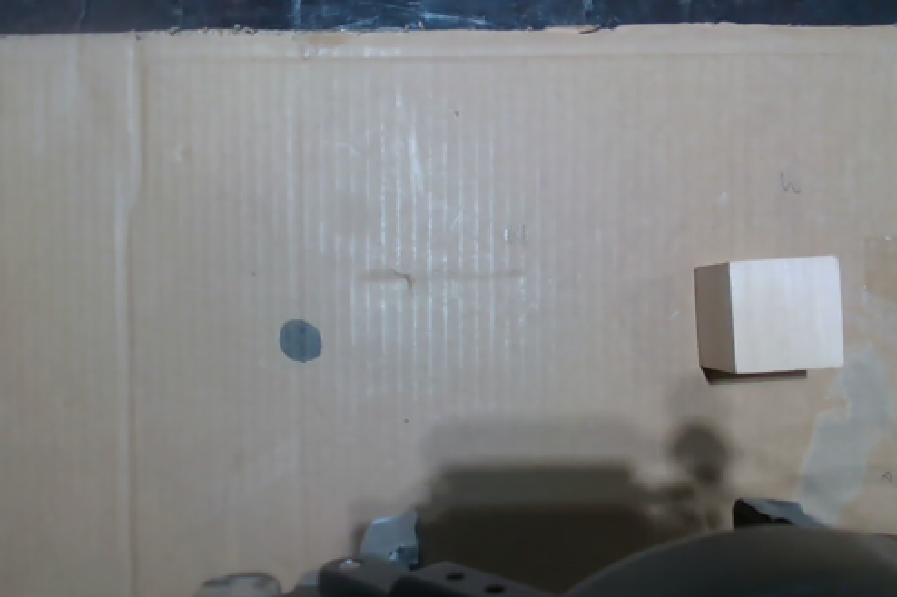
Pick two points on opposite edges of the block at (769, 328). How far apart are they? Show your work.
True size ≈ 5.0 cm
Edges: (765, 259), (772, 370)
Size in the image = √((772 − 765)² + (370 − 259)²) = 111 px
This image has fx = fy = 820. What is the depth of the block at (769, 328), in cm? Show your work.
Depth = focal length × true size / size in the image = 820 × 5.0 / 111 = 36.9 cm
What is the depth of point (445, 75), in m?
0.42
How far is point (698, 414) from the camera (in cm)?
41.8
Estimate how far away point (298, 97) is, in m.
0.42
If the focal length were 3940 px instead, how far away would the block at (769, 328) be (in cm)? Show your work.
Depth = focal length × true size / size in the image = 3940 × 5.0 / 111 = 177.5 cm
